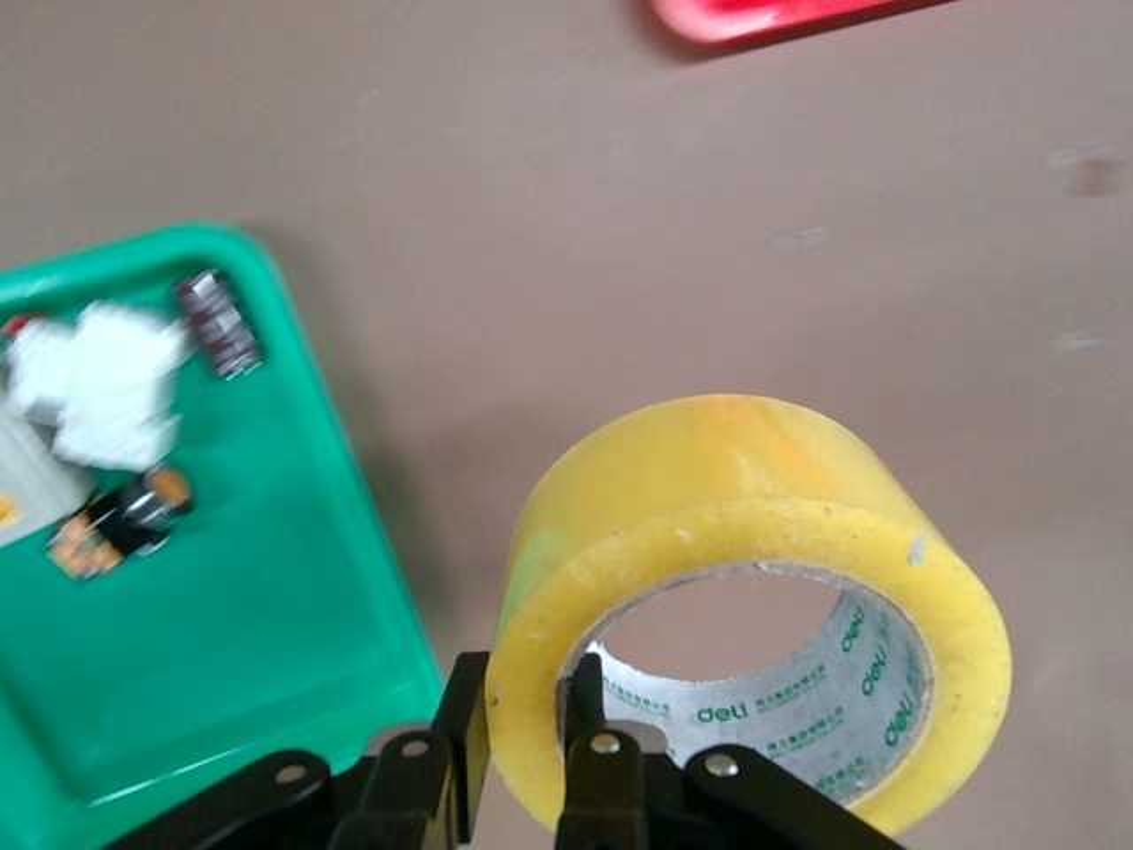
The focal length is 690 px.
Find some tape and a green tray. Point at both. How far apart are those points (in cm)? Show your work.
Tape: pixel (710, 486), depth ≈ 12.3 cm
Green tray: pixel (261, 636), depth ≈ 42.3 cm
Gap across the image ≈ 24.7 cm
Depth gap = 42.3 - 12.3 = 30.0 cm
Total distance = √(gap across the image² + depth gap²) = √(24.7² + 30.0²) = 38.9 cm
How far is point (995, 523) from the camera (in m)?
0.529
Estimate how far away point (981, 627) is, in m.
0.128
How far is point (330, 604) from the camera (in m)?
0.427
